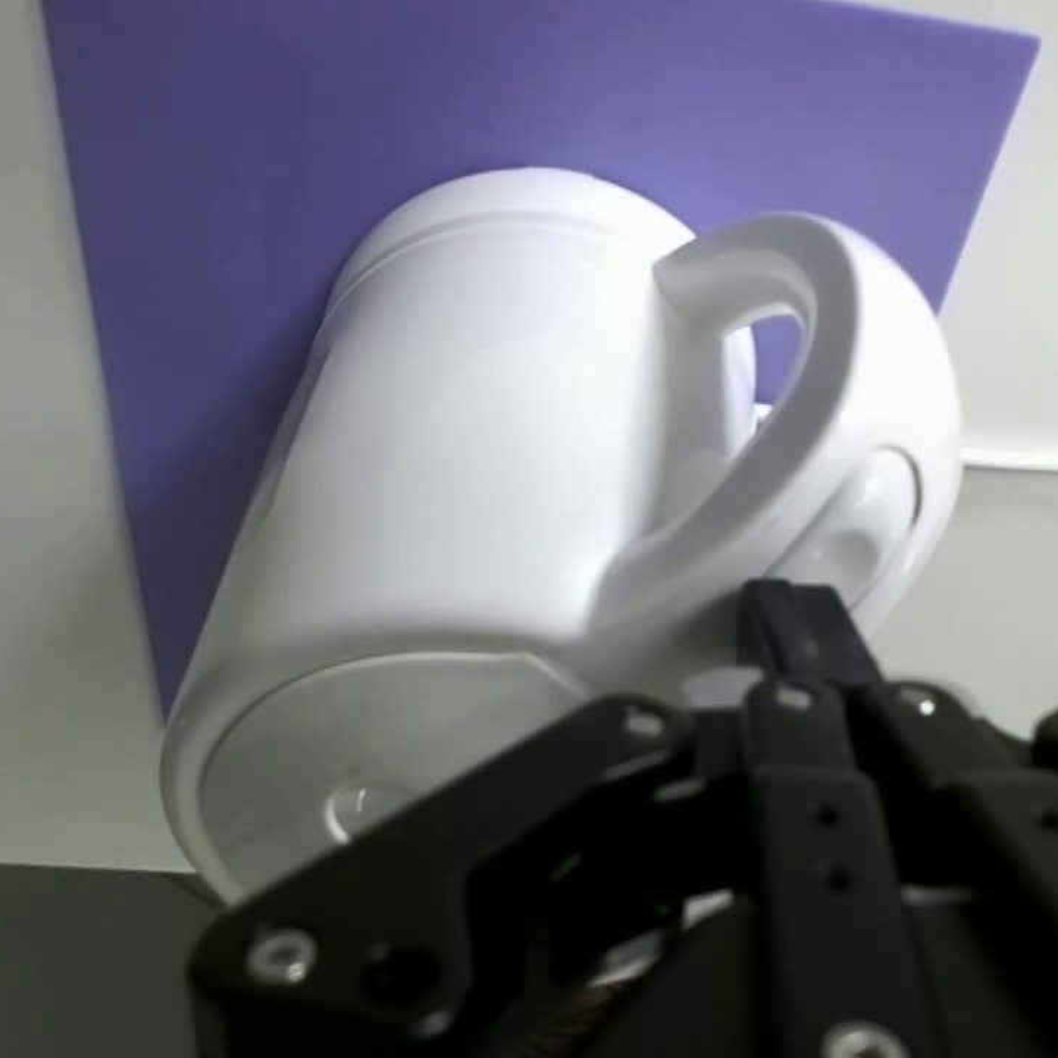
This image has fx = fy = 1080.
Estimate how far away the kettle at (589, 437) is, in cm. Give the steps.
Real size ≈ 14.5 cm
Endpoints: (215, 595), (923, 297)
Size in the image = √((923 − 215)² + (595 − 297)²) = 768 px
Depth = focal length × real size / size in the image = 1080 × 14.5 / 768 = 20.4 cm
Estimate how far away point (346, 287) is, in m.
0.306
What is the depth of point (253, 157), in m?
0.305
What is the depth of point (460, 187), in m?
0.303
